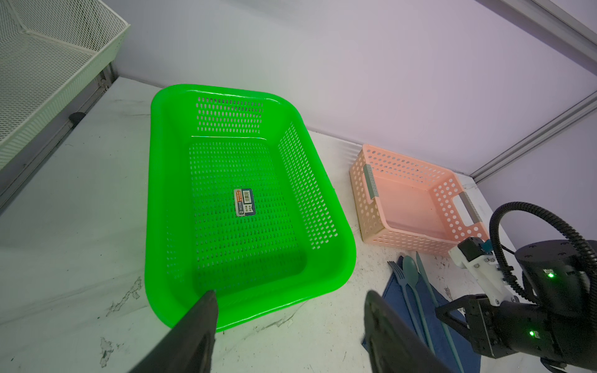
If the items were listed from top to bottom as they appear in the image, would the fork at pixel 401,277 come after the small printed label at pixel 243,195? yes
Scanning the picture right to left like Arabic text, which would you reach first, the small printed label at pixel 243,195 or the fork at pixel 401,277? the fork
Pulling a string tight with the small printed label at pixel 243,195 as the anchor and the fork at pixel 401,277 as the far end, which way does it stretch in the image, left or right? right
